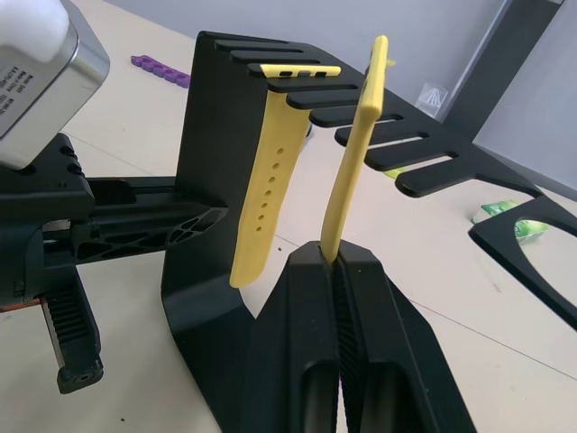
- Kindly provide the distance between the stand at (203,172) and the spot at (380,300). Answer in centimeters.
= 11
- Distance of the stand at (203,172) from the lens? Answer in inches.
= 6
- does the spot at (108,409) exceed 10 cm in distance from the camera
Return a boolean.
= true
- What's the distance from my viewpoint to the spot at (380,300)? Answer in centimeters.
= 7
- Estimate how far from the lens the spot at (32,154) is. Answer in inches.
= 4
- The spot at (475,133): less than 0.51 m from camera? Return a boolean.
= false
